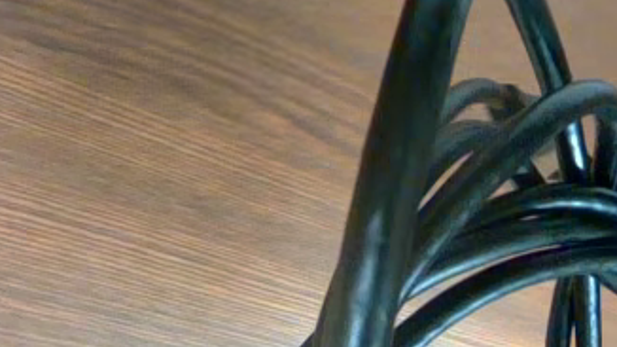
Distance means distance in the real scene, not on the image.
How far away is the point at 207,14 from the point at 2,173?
10.3cm

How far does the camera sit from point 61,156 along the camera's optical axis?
246 mm

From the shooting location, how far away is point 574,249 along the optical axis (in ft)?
0.412

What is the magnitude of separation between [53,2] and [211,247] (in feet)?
0.381

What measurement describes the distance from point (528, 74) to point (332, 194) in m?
0.136

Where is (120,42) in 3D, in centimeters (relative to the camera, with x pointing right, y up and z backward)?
(-7.5, 5.2, -25.2)

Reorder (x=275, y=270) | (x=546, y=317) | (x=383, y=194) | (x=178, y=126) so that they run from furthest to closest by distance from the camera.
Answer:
(x=546, y=317) → (x=275, y=270) → (x=178, y=126) → (x=383, y=194)

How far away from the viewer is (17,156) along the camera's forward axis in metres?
0.240

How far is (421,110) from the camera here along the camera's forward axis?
0.233ft

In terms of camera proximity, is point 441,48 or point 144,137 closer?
point 441,48

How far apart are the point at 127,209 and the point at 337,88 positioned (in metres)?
0.110

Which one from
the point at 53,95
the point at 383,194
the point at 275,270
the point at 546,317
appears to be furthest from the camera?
the point at 546,317

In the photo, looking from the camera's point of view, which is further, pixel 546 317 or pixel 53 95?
pixel 546 317

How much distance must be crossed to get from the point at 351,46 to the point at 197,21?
0.073 m

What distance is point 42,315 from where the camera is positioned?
247mm

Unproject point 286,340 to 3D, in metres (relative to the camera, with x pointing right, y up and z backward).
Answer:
(-0.010, -0.080, -0.293)

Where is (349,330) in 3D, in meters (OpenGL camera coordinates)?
(0.005, -0.017, -0.067)

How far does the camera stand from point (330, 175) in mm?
295

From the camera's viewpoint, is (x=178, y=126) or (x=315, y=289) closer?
(x=178, y=126)

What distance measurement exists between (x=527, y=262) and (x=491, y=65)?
0.227 m

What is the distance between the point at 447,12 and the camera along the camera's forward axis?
75 millimetres

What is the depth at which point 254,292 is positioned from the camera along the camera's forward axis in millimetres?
284

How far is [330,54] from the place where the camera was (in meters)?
0.290
